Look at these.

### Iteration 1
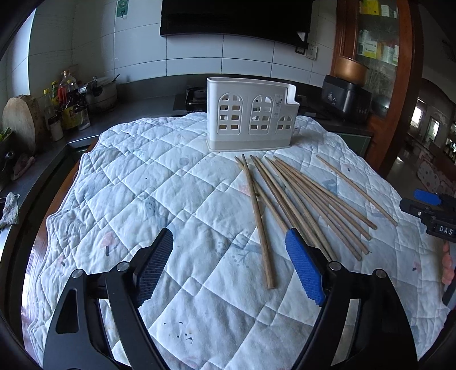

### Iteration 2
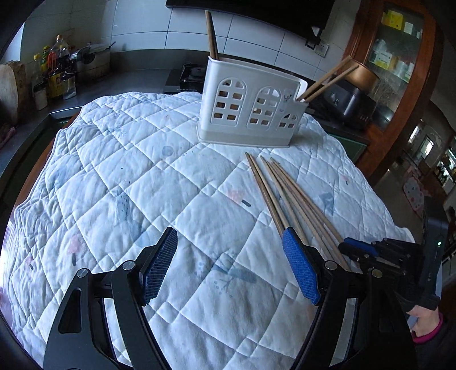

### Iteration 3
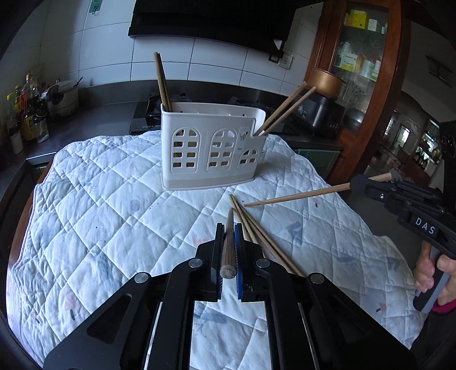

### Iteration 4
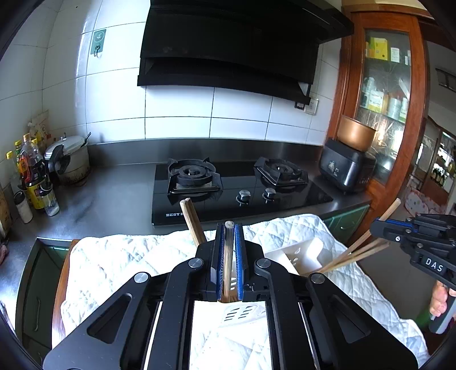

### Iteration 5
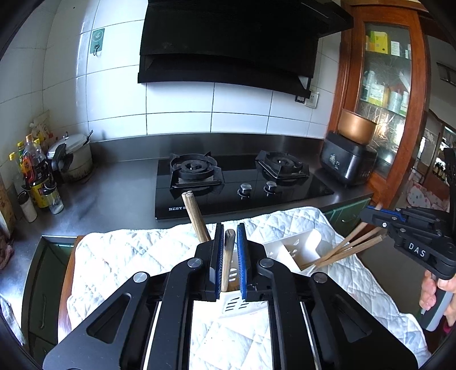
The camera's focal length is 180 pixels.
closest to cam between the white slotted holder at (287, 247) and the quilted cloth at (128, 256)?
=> white slotted holder
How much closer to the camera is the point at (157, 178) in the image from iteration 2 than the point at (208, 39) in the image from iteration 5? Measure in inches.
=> 12.9
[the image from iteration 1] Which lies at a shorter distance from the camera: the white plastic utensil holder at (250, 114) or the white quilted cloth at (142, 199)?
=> white quilted cloth
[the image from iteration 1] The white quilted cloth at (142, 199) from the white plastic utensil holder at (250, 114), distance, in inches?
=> 9.4
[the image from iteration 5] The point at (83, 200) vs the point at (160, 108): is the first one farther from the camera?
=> no
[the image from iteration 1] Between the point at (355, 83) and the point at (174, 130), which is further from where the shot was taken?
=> point at (355, 83)
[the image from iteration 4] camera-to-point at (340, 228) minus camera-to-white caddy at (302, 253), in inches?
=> 18.6
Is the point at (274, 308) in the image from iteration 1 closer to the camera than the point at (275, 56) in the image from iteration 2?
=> yes
